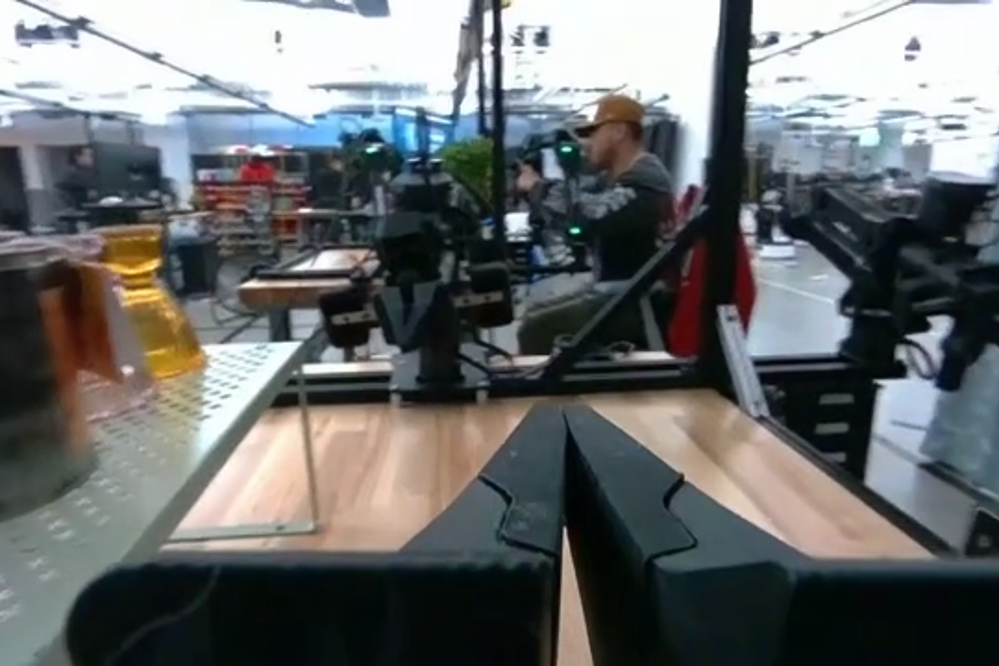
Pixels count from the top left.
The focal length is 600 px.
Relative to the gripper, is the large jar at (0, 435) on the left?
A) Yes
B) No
A) Yes
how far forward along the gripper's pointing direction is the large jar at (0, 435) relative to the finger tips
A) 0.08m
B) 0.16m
A) 0.08m
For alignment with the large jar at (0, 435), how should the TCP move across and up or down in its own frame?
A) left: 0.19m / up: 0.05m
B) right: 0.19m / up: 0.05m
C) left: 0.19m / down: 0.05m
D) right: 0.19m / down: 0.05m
C) left: 0.19m / down: 0.05m
